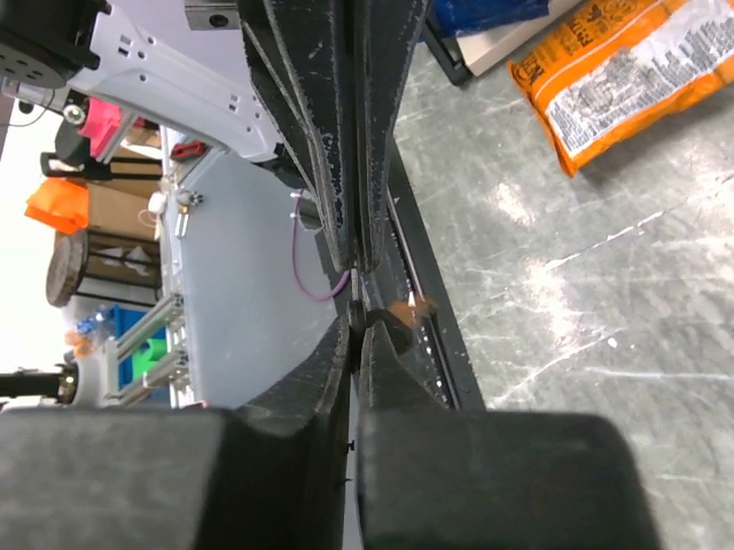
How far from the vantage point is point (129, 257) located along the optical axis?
2229 millimetres

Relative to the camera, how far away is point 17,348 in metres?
2.03

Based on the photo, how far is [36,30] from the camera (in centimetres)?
32.8

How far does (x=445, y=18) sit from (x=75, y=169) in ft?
5.34

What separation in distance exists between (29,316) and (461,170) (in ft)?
7.75

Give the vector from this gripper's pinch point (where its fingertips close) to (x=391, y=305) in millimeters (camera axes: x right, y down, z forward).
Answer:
(25, 21, 397)

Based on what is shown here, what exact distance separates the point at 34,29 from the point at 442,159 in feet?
1.29

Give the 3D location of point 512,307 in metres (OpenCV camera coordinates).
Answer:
(0.136, 0.035, 0.448)

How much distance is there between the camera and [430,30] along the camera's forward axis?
0.51m

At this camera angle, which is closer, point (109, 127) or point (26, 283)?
point (109, 127)

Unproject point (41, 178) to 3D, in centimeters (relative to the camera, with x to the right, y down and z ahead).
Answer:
(-168.2, -47.7, 224.9)

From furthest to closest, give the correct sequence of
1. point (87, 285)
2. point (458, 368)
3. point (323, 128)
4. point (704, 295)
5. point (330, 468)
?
point (87, 285)
point (458, 368)
point (704, 295)
point (323, 128)
point (330, 468)

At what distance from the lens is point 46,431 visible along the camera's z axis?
3.3 centimetres

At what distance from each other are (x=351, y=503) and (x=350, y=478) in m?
0.01

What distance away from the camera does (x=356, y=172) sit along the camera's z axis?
12.3 centimetres

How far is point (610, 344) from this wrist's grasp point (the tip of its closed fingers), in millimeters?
316

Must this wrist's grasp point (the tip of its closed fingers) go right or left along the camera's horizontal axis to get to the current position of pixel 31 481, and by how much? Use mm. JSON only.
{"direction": "left", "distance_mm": 18}

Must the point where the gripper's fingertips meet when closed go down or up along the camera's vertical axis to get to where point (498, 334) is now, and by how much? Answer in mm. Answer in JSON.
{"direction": "down", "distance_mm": 43}

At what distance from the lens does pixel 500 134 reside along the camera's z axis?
0.49 meters

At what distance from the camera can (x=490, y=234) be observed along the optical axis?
479mm

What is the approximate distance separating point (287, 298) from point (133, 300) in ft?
5.81

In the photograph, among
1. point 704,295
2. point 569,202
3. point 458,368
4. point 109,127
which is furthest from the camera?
point 109,127

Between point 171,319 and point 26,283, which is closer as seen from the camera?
point 171,319

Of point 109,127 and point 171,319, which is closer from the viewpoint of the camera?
point 171,319

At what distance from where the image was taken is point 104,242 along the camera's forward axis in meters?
2.15

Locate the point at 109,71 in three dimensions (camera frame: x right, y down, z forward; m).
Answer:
(-0.224, -0.170, 0.376)

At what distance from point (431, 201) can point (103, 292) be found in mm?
2013
